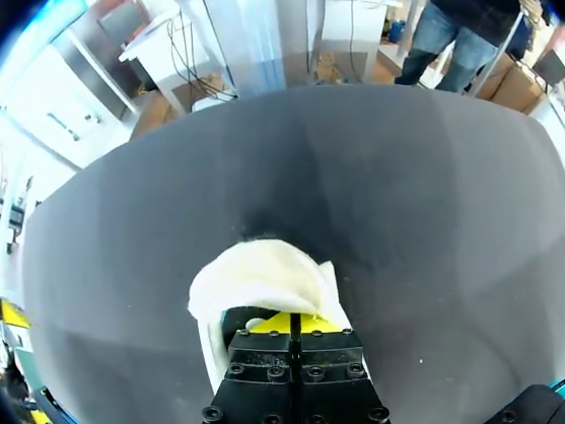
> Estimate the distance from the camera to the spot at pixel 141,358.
0.166 meters
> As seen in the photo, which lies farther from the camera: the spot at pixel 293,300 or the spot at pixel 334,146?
The spot at pixel 334,146
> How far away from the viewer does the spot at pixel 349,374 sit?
0.060 meters
